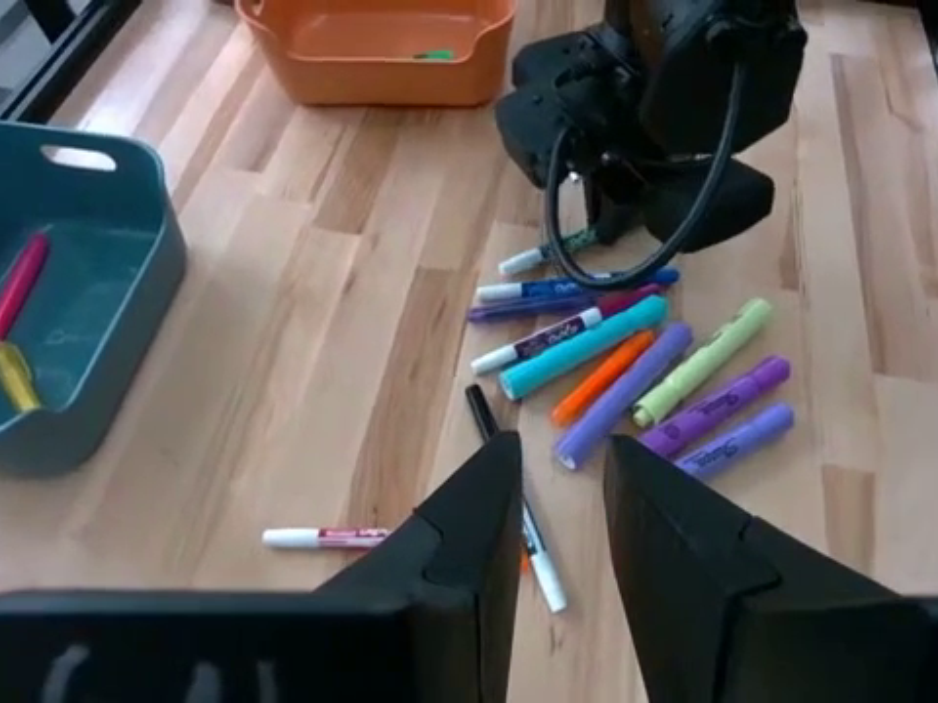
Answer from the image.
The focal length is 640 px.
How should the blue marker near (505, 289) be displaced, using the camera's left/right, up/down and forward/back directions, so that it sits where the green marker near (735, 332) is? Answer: Right 14.7 cm, down 2.9 cm and back 2.0 cm
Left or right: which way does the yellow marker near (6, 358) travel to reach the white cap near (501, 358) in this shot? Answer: Right
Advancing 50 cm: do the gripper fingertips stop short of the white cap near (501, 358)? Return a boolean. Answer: False
